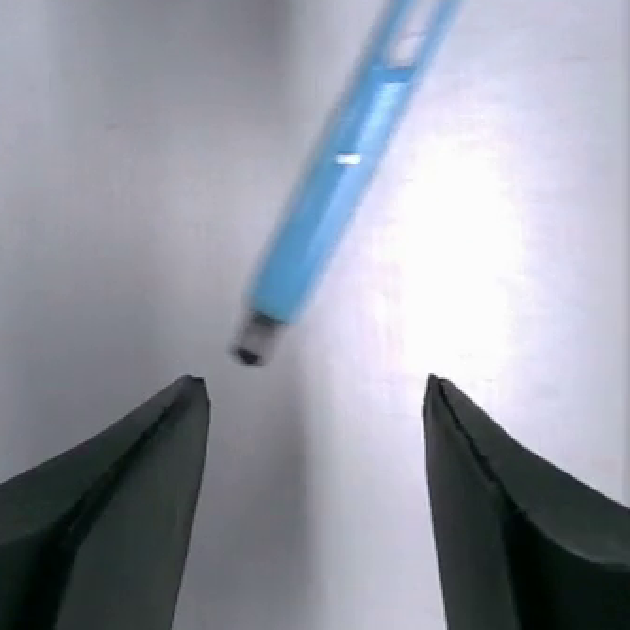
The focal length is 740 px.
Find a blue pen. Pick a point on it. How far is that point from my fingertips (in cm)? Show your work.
Where the fingertips would meet: at (314, 397), depth ~ 14.9 cm
Blue pen: at (402, 48), depth ~ 24.0 cm
Forward = object depth - fingertip depth = 24.0 - 14.9 = 9.1 cm
Right of the fingertips ~ 2.5 cm
Down from the fingertips ~ -10.3 cm
Distance = sqrt(forward**2 + right**2 + down**2) = sqrt(9.1**2 + 2.5**2 + (-10.3)**2) = 14.0 cm
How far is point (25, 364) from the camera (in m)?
0.243
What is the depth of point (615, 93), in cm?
25.4
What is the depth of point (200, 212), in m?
0.246
